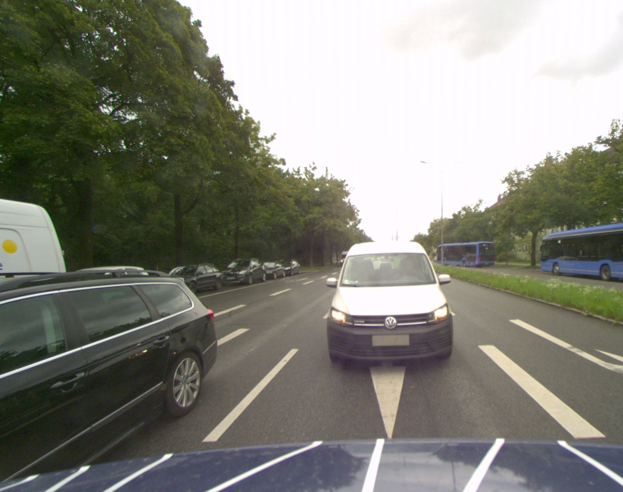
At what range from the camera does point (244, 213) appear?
1023 inches

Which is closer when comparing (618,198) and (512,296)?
(512,296)

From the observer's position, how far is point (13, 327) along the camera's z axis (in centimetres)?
258

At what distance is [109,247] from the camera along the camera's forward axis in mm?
27716

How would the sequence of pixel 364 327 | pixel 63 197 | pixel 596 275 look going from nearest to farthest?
pixel 364 327 → pixel 596 275 → pixel 63 197

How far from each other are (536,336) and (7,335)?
7031 millimetres

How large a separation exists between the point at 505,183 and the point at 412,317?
40.5 m

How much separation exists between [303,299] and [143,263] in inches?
698

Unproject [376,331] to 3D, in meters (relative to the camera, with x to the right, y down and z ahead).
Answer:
(0.85, 1.07, 4.33)

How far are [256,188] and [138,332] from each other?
18333 mm

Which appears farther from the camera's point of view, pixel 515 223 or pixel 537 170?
pixel 515 223

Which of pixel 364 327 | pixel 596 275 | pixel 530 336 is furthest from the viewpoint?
pixel 596 275

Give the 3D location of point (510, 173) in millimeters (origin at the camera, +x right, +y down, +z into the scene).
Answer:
(23132, -8505, 37649)

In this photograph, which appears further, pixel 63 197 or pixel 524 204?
pixel 524 204

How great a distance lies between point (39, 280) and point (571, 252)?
27.7 meters

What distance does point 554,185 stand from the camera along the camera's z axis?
94.6 feet

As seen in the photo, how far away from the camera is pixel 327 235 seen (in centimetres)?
6099

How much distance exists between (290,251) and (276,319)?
44.3 metres

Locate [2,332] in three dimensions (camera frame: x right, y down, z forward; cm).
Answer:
(-181, 53, 254)

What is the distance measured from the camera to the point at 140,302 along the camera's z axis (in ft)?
12.2

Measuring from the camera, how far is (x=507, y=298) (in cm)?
1121

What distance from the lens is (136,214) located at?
32.8 metres

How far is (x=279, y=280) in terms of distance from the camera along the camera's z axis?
27.7m
